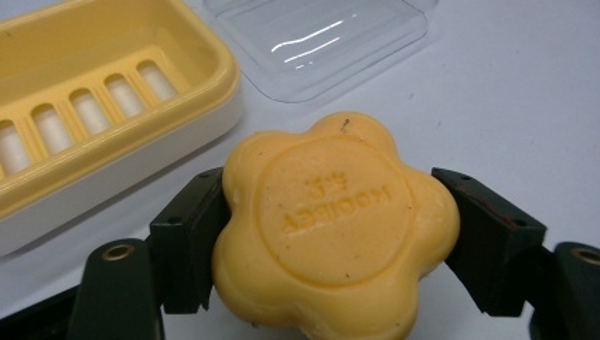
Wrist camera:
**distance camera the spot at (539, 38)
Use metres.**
Close to 0.202 m.

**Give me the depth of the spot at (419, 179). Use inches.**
The depth is 2.7 in.

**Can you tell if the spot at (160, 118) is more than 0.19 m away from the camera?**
nope

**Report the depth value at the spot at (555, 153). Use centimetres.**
Depth: 15.6 cm.

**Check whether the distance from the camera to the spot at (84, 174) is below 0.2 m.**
yep

